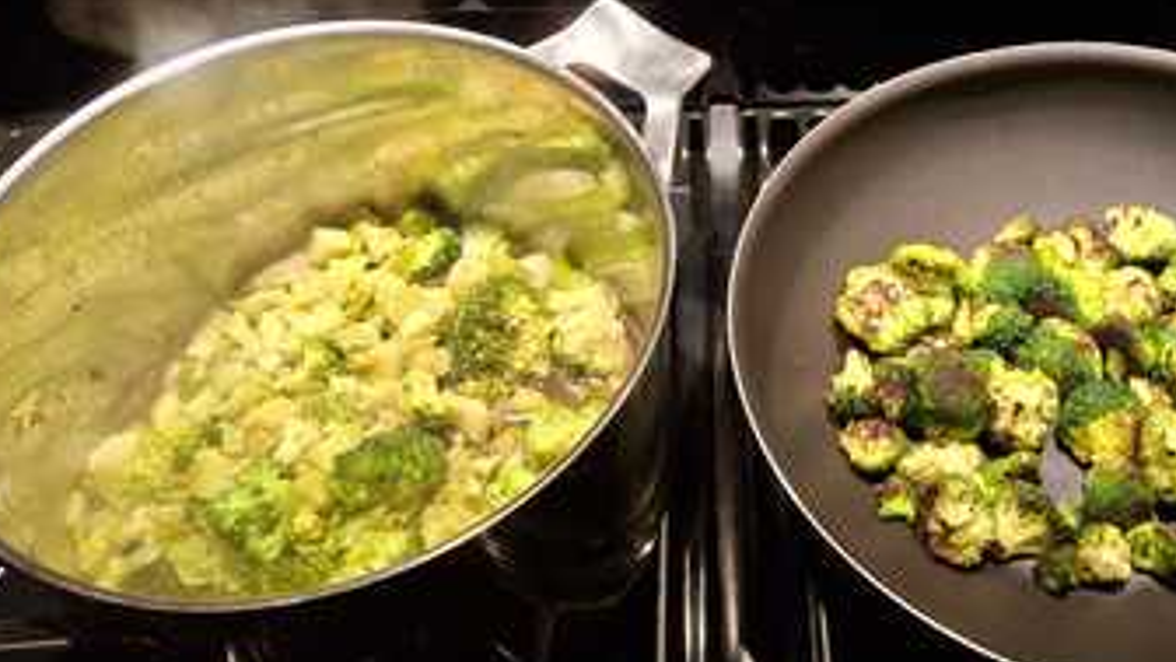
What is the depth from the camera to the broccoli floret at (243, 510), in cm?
41.9
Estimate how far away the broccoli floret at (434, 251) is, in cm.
49.2
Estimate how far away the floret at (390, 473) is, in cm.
42.9
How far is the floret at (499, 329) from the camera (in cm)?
46.7
